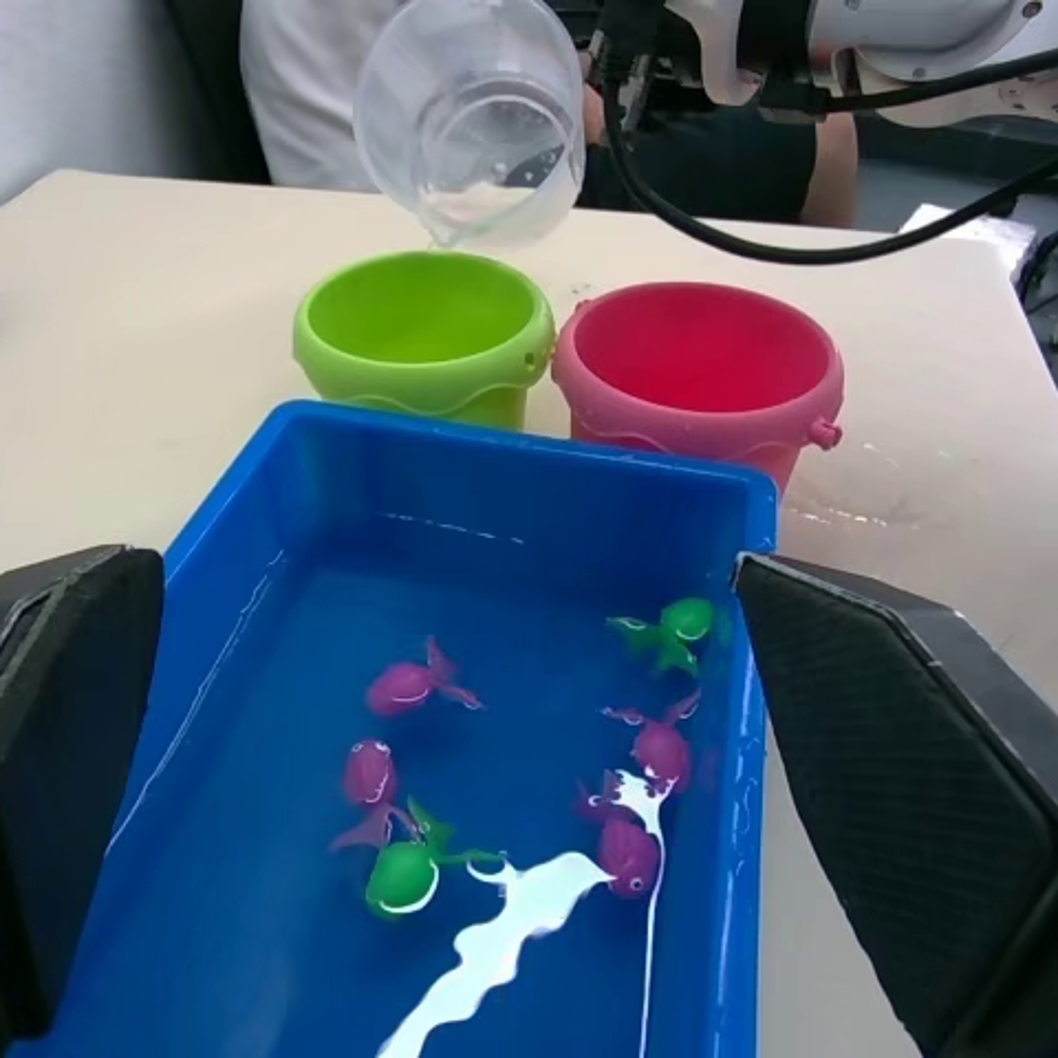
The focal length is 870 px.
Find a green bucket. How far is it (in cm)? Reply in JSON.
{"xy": [428, 336], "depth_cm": 45.6}
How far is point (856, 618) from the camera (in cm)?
7.4
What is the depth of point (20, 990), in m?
0.064
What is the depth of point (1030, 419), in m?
0.480
